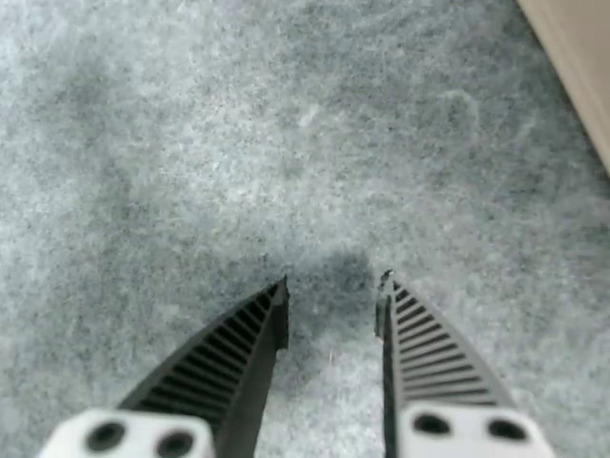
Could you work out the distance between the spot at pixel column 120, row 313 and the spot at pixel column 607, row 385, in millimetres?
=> roughly 148 mm
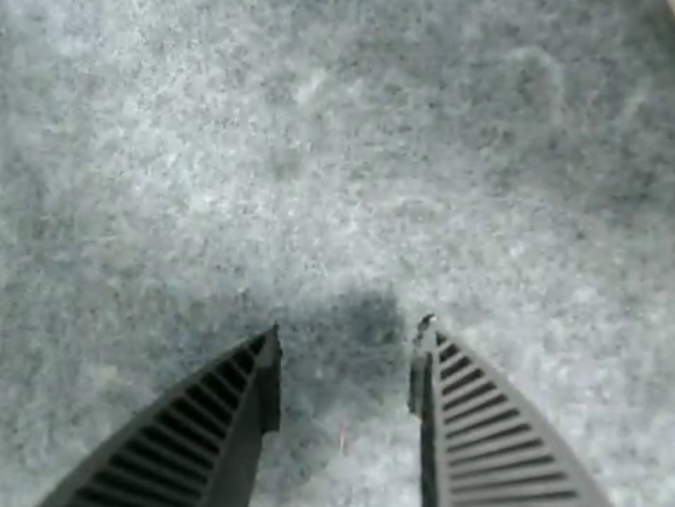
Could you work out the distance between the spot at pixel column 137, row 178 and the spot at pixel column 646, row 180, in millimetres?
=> roughly 105 mm
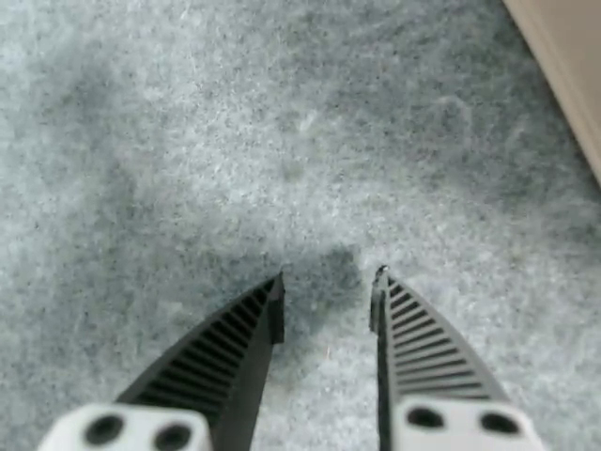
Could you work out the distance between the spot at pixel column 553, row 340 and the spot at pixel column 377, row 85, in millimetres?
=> roughly 93 mm
